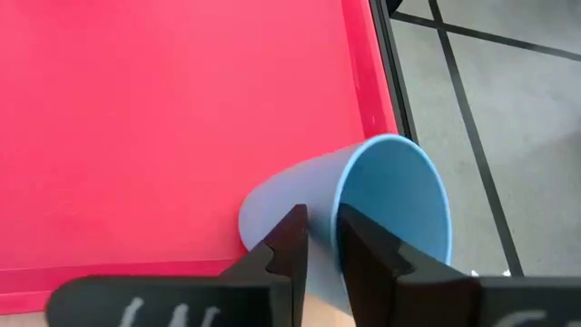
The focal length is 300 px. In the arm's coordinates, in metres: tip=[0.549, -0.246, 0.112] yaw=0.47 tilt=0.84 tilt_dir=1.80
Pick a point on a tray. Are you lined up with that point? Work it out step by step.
Tray: at (172, 96)
Spot straight below the gripper: (319, 215)
Offset right in the image ~ -0.078 m
Offset up in the image ~ 0.115 m
Image right, in the arm's axes = (cos(yaw), sin(yaw)) = (cos(0.47), sin(0.47)) = (0.892, 0.453)
Image up, in the arm's axes = (-sin(yaw), cos(yaw)) = (-0.453, 0.892)
Move = offset right * image right + offset up * image up = -0.078 * (0.892, 0.453) + 0.115 * (-0.453, 0.892) = (-0.122, 0.067) m
New position = tip + move = (0.549, -0.246) + (-0.122, 0.067) = (0.427, -0.179) m
Distance to move = sqrt((-0.122)**2 + 0.067**2) = 0.139 m
Lined up (within 0.02 m)? 0.139 >= 0.02, so no
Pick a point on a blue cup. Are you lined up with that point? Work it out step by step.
Blue cup: at (376, 176)
Spot straight below the gripper: (319, 215)
Offset right in the image ~ 0.039 m
Offset up in the image ~ 0.031 m
Image right, in the arm's axes = (cos(yaw), sin(yaw)) = (cos(0.47), sin(0.47)) = (0.892, 0.453)
Image up, in the arm's axes = (-sin(yaw), cos(yaw)) = (-0.453, 0.892)
Move = offset right * image right + offset up * image up = 0.039 * (0.892, 0.453) + 0.031 * (-0.453, 0.892) = (0.021, 0.045) m
New position = tip + move = (0.549, -0.246) + (0.021, 0.045) = (0.570, -0.201) m
Distance to move = sqrt(0.021**2 + 0.045**2) = 0.050 m
Lined up (within 0.02 m)? 0.050 >= 0.02, so no
